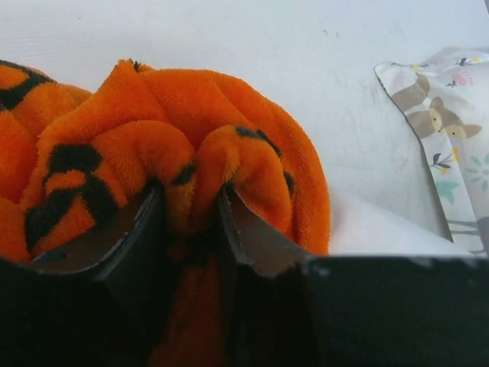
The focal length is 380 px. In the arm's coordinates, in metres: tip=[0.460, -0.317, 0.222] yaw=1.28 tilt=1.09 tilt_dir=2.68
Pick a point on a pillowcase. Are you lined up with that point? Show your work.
Pillowcase: at (188, 129)
Where the gripper would land, going straight down: (192, 186)
Gap right in the image ~ -0.005 m
Gap up in the image ~ 0.020 m
Image right, in the arm's axes = (cos(yaw), sin(yaw)) = (cos(1.28), sin(1.28)) = (0.287, 0.958)
Image up, in the arm's axes = (-sin(yaw), cos(yaw)) = (-0.958, 0.287)
Move = gap right * image right + gap up * image up = -0.005 * (0.287, 0.958) + 0.020 * (-0.958, 0.287) = (-0.021, 0.001) m
Goal = tip + move = (0.460, -0.317) + (-0.021, 0.001) = (0.439, -0.316) m
Length of the move = sqrt((-0.021)**2 + 0.001**2) = 0.021 m
Lined up (within 0.02 m)? 0.021 >= 0.02, so no
